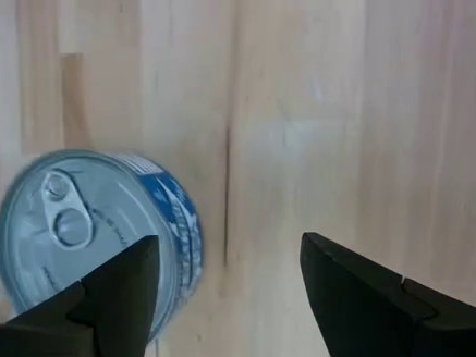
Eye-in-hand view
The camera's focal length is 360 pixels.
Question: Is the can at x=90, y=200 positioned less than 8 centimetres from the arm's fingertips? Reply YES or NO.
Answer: YES

